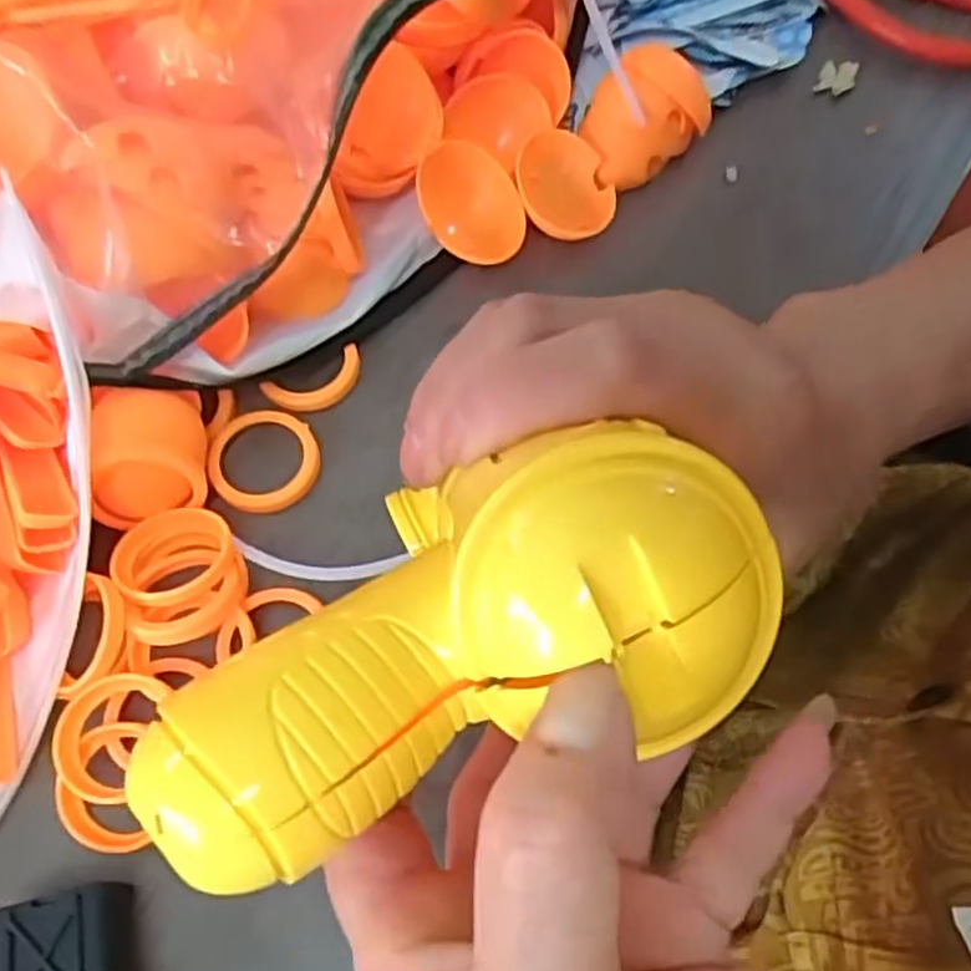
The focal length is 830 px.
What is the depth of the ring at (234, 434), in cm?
26.6
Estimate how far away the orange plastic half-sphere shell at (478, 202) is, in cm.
28.8
